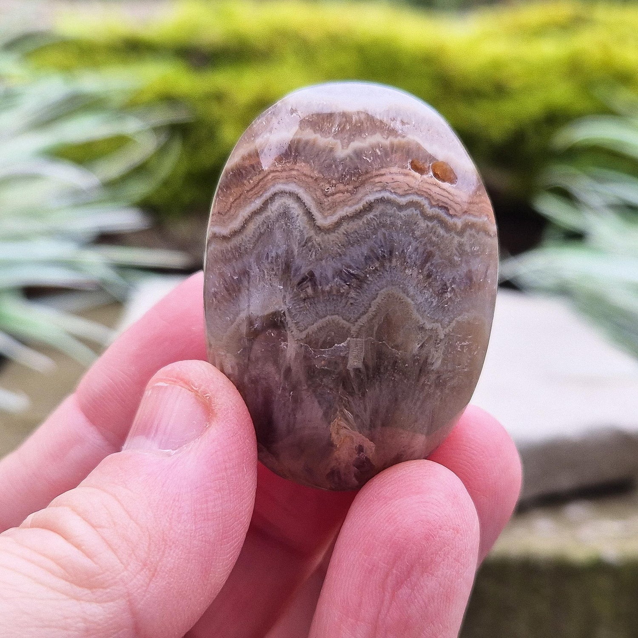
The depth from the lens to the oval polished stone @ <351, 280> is 14.4 centimeters.
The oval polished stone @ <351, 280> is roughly 4.1 centimeters across.
